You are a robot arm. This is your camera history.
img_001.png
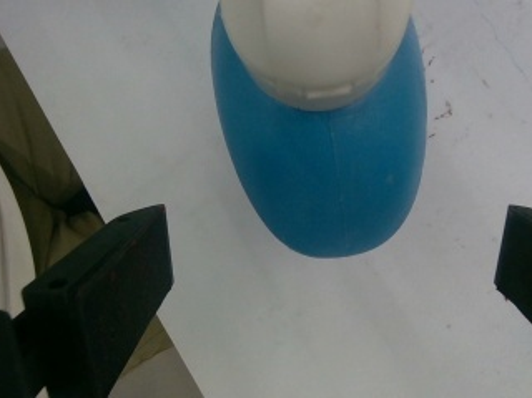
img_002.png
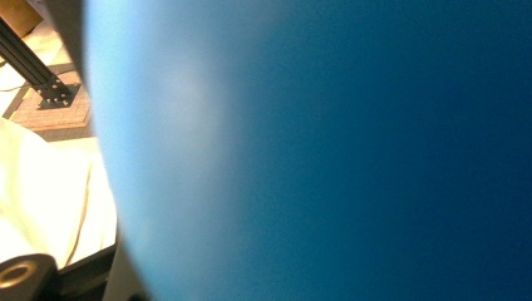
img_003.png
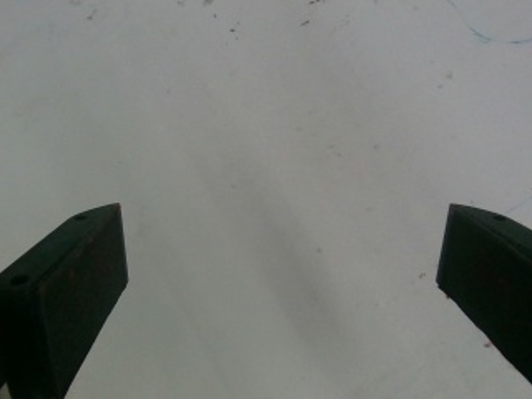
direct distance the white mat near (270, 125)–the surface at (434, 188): 9.6 cm
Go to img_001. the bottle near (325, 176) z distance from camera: 7.9 cm
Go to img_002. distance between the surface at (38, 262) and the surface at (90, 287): 1.3 cm
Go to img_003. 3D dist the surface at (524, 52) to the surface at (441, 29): 4.7 cm
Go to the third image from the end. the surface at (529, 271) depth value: 7.9 cm
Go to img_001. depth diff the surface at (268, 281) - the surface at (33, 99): -15.2 cm
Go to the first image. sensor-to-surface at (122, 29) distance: 27.2 cm
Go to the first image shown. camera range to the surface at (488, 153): 22.9 cm
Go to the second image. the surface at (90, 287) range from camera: 5.9 cm
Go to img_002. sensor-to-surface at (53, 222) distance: 28.4 cm
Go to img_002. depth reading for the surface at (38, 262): 5.9 cm
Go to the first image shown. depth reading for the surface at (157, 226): 9.0 cm
